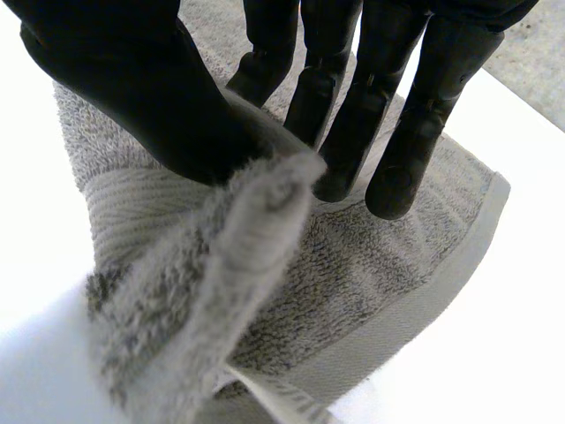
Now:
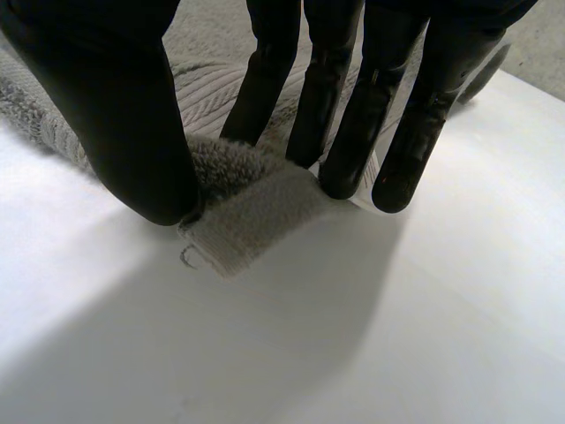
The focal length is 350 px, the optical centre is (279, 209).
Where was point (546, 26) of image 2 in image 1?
out of view
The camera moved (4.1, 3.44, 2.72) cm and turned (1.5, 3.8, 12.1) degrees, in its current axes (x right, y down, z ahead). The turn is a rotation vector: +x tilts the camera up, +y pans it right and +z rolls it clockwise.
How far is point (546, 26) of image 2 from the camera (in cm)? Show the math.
Match in image 1: out of view, so can't triangulate
Depth by eye ≈ 49.0 cm
